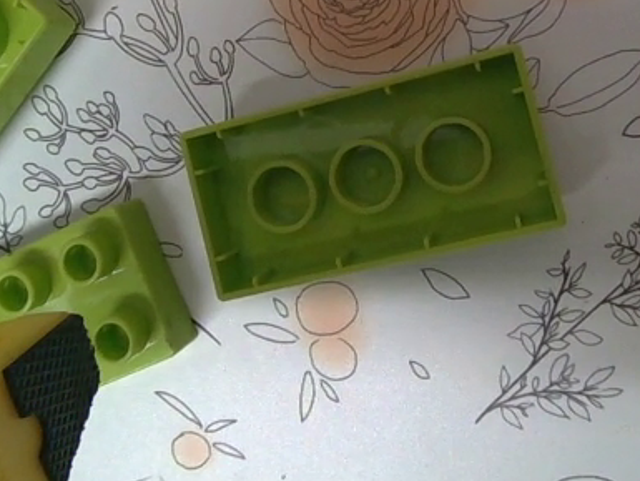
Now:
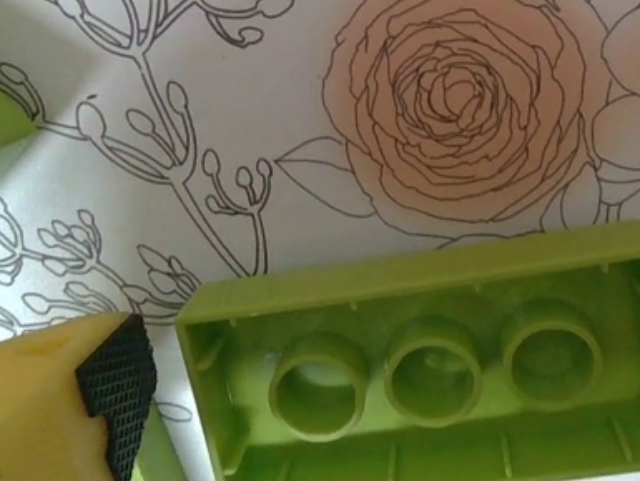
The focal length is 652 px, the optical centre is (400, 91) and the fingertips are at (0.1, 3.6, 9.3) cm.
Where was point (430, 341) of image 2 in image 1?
[361, 141]
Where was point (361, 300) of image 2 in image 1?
[306, 107]
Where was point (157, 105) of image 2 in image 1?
[157, 9]
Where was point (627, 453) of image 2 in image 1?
[518, 222]
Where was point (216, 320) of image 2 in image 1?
[207, 133]
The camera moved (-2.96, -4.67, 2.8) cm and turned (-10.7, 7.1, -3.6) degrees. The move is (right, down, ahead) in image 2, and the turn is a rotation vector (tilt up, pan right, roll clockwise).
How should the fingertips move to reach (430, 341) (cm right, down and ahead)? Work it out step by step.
Same point in image 1: (361, 141)
Lens distortion: small
With the camera's turn undone = (361, 141) rotated by (10.7, -7.1, 3.6) degrees = (279, 13)
Shift in y = 13 - 341 = -328 px
Pixels from centre = 13 - 91 = -78 px
Depth = (focal length × move down - pixels from centre × move ahead) / shift = (652 × (-4.67) - (-78) × 2.8) / (-328) = (-3044.84 - (-218.4)) / (-328) = -2826.44 / (-328) = 8.6 cm
Right of the camera = (x - centre x) × depth / focal length = (430 - 400) × 8.6 / 652 = 0.4 cm
Down from the camera = (y - centre y) × depth / focal length = (341 - 91) × 8.6 / 652 = 3.3 cm
Offset = (right, down, depth) - fingertips = (0.4, 3.3, 8.6) - (0.1, 3.6, 9.3) = (0.3, -0.3, -0.7) cm
Between the fingers? yes
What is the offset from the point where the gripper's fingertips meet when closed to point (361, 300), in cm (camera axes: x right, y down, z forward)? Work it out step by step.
Same point in image 1: (306, 107)
Lens distortion: small
With the camera's turn undone = (306, 107) rotated by (10.7, -7.1, 3.6) degrees = (223, -26)
Shift in y = -26 - 300 = -326 px
Pixels from centre = -26 - 91 = -117 px
Depth = (focal length × move down - pixels from centre × move ahead) / shift = (652 × (-4.67) - (-117) × 2.8) / (-326) = (-3044.84 - (-327.6)) / (-326) = -2717.24 / (-326) = 8.3 cm
Right of the camera = (x - centre x) × depth / focal length = (361 - 400) × 8.3 / 652 = -0.5 cm
Down from the camera = (y - centre y) × depth / focal length = (300 - 91) × 8.3 / 652 = 2.7 cm
Offset = (right, down, depth) - fingertips = (-0.5, 2.7, 8.3) - (0.1, 3.6, 9.3) = (-0.6, -0.9, -1.0) cm
Between the fingers? maybe
